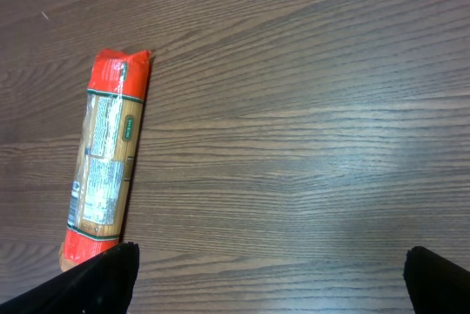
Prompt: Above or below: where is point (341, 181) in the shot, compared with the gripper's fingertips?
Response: In the shot, point (341, 181) is above the gripper's fingertips.

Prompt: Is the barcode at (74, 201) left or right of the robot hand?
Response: Left, that's it.

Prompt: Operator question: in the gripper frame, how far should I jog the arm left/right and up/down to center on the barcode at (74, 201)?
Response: Go 26.4 centimetres left and 13.9 centimetres down.

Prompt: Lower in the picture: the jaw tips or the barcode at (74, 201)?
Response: The jaw tips are lower in the picture.

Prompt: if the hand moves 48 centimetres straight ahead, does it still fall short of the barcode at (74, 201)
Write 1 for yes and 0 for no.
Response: 0

